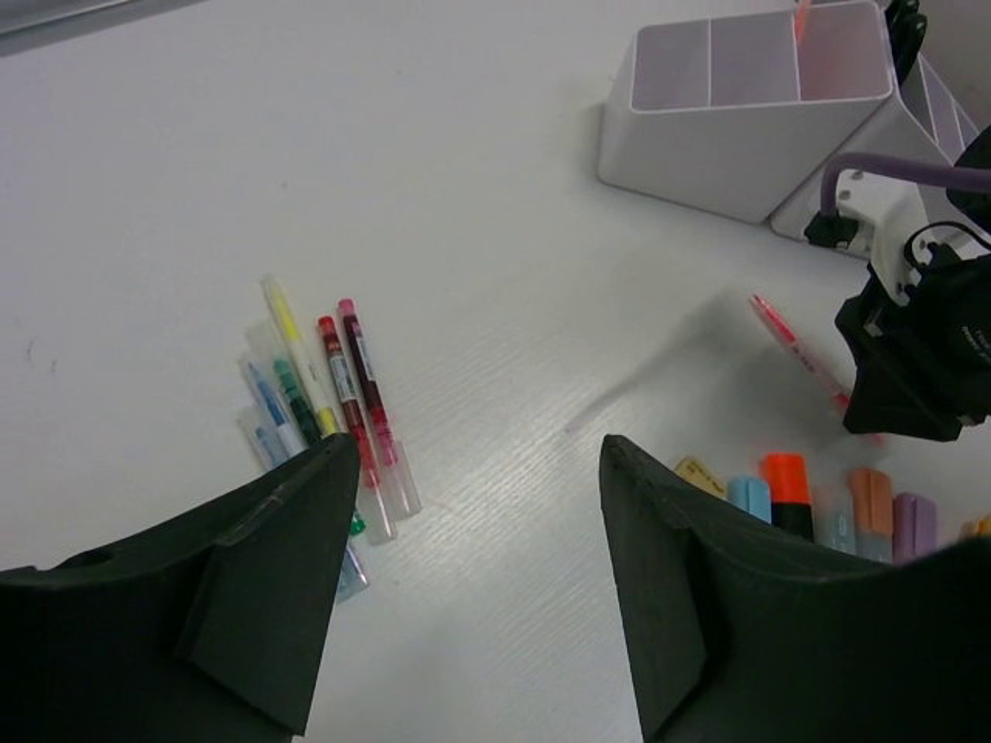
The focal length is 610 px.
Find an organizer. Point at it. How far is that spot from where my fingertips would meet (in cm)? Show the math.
Where the fingertips would meet: at (475, 445), depth ~ 14.9 cm
Organizer: at (744, 147), depth ~ 41.1 cm
Forward = object depth - fingertip depth = 41.1 - 14.9 = 26.2 cm
Right of the fingertips ~ 17.3 cm
Down from the fingertips ~ -17.5 cm
Distance = sqrt(forward**2 + right**2 + down**2) = sqrt(26.2**2 + 17.3**2 + (-17.5)**2) = 35.9 cm
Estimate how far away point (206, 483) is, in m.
0.33
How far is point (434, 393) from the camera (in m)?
0.37
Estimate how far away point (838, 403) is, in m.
0.43
